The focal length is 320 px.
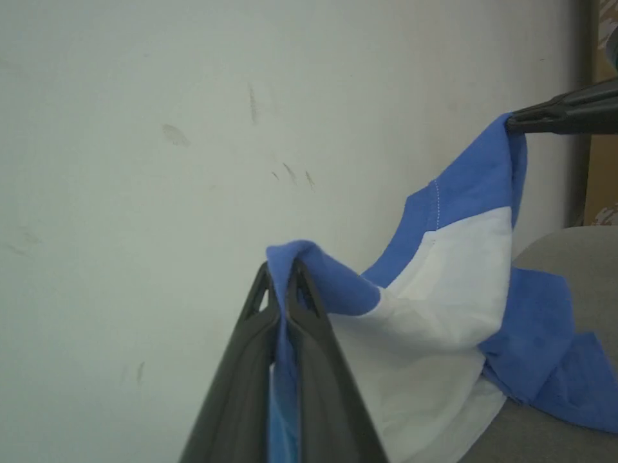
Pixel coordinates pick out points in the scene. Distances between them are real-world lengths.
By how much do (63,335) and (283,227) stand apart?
0.470ft

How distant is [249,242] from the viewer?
0.711ft

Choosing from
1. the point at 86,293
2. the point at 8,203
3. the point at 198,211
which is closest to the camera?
the point at 8,203

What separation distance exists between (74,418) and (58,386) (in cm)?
2.2

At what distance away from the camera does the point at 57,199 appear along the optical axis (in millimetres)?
152

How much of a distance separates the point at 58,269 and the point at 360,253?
0.709 feet

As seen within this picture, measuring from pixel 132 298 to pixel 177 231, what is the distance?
44 millimetres

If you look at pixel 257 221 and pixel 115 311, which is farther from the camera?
pixel 257 221

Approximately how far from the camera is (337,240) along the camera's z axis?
0.266m

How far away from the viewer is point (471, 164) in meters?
0.213

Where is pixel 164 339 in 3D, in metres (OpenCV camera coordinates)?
(-0.087, 0.065, 0.190)

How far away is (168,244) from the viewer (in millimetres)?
183

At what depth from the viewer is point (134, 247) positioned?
17.1 centimetres

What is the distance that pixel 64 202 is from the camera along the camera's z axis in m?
0.153

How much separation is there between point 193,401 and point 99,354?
7.2 cm

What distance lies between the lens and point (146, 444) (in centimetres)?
19.4

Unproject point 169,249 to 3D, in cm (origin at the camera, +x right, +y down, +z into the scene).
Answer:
(-8.2, 1.1, 18.4)

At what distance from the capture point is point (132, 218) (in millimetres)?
173

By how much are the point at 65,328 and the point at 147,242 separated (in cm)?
5.8

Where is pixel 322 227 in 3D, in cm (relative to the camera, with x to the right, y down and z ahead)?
(1.1, -0.3, 25.5)

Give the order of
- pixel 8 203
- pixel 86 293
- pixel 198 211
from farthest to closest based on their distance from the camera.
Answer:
pixel 198 211, pixel 86 293, pixel 8 203

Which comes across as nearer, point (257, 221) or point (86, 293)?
point (86, 293)
